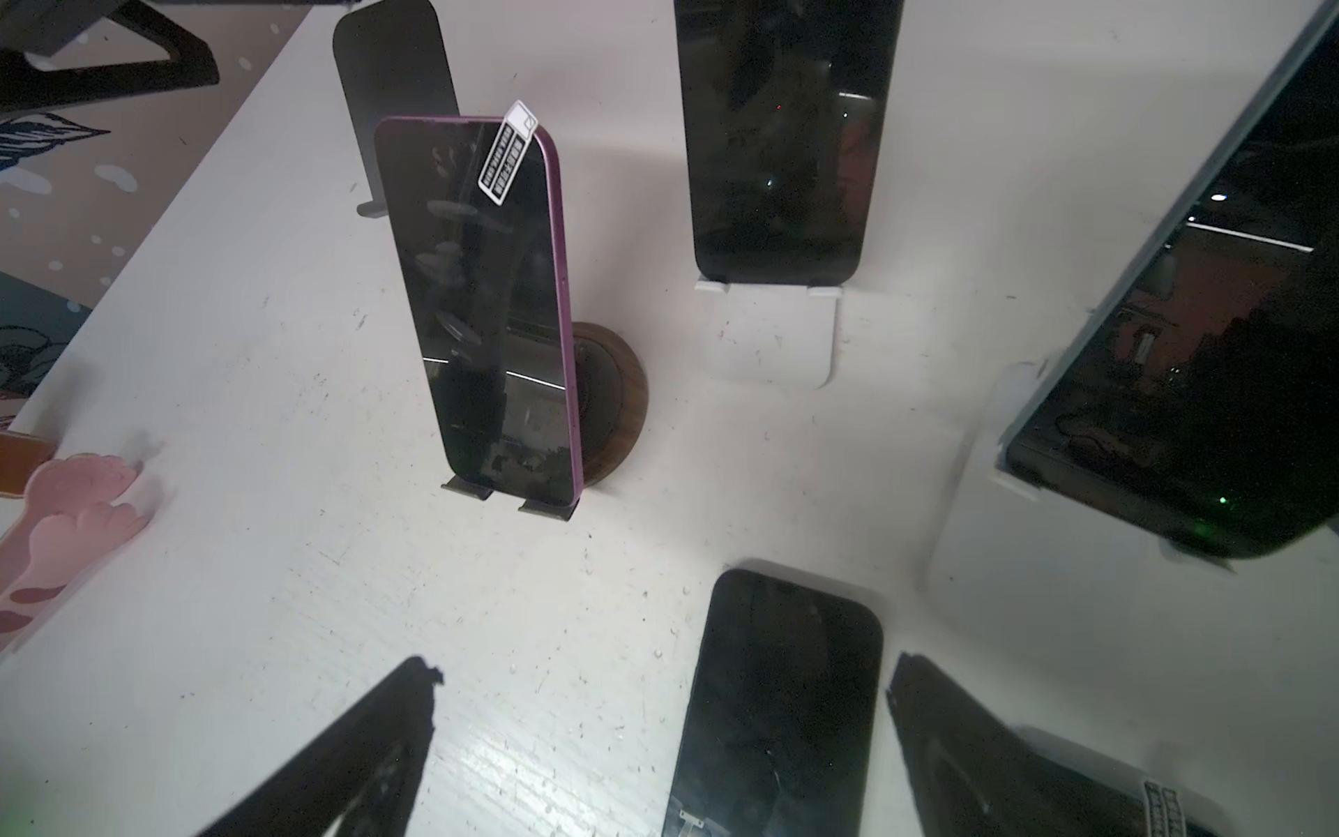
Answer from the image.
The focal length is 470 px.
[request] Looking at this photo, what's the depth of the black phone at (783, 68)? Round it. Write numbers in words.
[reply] six inches
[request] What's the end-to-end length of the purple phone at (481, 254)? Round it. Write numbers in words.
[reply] six inches
